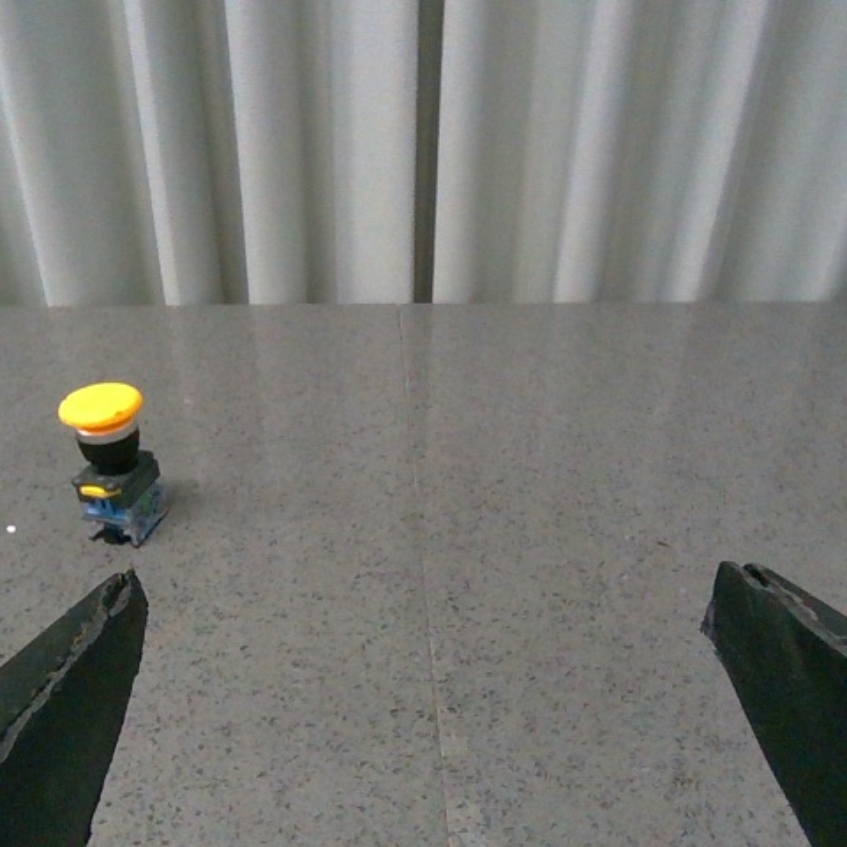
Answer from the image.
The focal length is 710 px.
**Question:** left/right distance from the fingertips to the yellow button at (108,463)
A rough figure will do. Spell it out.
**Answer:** left by five inches

